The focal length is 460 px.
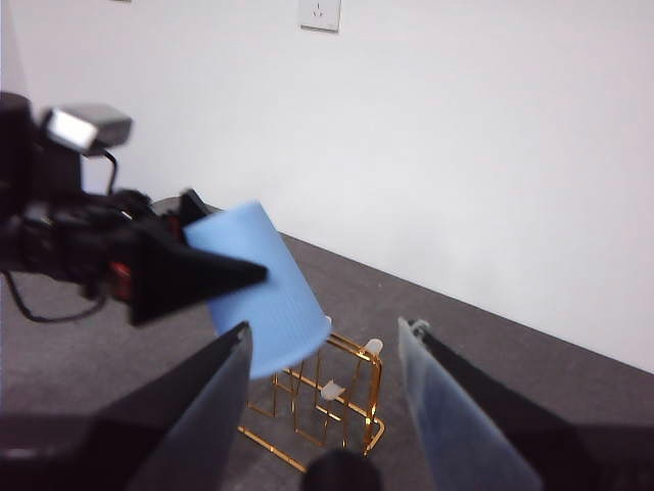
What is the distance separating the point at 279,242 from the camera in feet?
1.162

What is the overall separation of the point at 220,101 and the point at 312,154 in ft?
0.812

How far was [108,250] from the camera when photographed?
302 millimetres

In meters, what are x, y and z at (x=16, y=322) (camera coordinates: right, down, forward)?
(-0.519, 0.128, 0.754)

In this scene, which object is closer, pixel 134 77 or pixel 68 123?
pixel 68 123

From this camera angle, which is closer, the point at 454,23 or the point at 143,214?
the point at 143,214

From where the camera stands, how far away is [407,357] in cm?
12.5

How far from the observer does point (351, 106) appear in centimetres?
88.0

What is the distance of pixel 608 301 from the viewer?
0.793 meters

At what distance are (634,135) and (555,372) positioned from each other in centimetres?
39.6

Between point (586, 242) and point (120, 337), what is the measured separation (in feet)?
2.566

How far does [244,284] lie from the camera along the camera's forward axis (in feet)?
1.055

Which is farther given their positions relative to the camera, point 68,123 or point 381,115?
point 381,115

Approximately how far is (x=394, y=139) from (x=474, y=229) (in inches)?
8.86

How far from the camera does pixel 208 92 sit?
3.362ft

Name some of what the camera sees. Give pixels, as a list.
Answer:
- rack (318, 404)

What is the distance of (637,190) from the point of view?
70.4 cm

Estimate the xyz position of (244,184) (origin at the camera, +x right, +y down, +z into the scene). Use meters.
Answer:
(-0.214, -0.141, 1.089)
